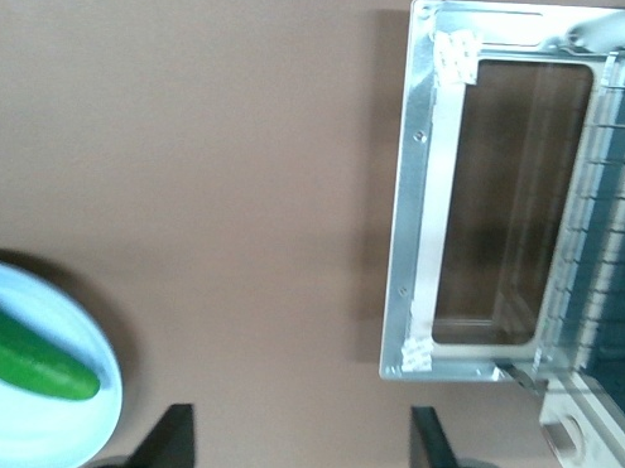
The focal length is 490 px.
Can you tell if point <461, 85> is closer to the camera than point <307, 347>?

yes

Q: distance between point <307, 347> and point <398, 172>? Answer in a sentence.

They're about 7.3 inches apart.

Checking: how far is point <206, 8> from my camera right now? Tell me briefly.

About 13.2 inches from the camera.

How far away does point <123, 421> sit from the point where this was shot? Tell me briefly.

Around 18.1 inches.

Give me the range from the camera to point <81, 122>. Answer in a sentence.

I'd say 14.1 inches.

